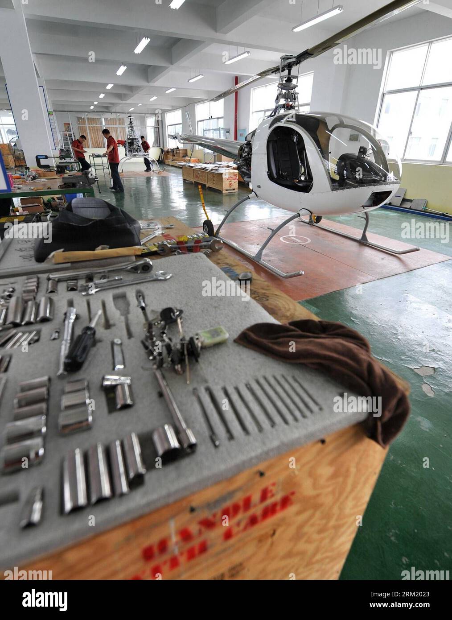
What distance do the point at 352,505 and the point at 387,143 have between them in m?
3.71

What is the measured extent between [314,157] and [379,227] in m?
3.36

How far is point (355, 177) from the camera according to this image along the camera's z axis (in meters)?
3.23

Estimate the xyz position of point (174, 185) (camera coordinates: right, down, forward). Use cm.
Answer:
(-177, -428, 1066)

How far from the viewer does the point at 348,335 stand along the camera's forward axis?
42.6 inches

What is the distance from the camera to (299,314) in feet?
4.71

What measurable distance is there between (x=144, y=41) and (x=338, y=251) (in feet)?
23.9

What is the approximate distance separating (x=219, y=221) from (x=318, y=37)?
6.45m

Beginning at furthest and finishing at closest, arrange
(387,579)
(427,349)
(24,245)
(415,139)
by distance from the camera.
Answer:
(415,139) > (427,349) > (24,245) > (387,579)

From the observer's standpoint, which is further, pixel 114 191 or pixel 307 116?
pixel 114 191

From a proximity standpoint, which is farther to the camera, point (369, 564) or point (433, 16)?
point (433, 16)

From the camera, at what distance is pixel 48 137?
25.1 feet

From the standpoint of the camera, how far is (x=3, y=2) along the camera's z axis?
5.79 metres

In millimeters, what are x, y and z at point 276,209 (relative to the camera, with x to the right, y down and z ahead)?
(1209, -2391, 7426)

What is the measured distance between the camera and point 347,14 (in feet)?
22.8

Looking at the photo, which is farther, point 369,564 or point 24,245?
point 24,245

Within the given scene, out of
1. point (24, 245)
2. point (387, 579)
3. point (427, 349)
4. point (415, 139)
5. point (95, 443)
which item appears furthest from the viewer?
point (415, 139)

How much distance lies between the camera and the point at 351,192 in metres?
3.21

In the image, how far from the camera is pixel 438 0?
15.7 ft

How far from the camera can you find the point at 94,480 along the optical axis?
2.13 feet

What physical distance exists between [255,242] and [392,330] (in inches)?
108

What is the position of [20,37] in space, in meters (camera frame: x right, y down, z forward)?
(-4.38, -5.81, 6.62)

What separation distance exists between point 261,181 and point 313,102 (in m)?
7.55
